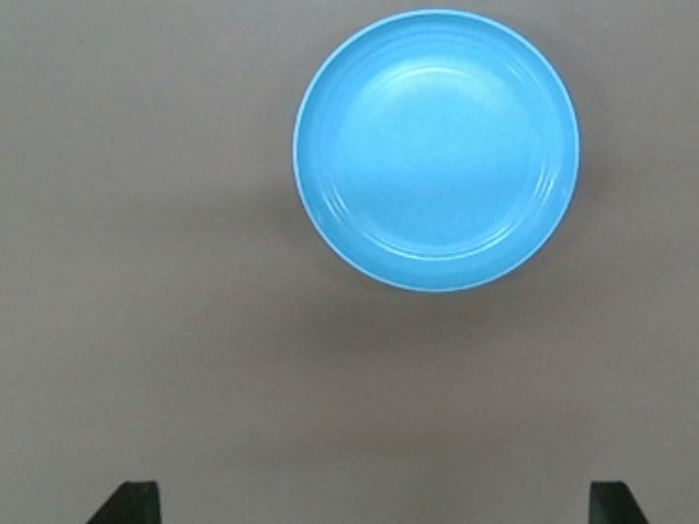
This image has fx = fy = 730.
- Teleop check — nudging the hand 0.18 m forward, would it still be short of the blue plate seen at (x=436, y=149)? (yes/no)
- yes
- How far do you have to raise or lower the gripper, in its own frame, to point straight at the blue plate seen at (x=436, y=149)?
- Move the gripper 0.083 m up.
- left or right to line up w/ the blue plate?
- Right, as far as I can tell.
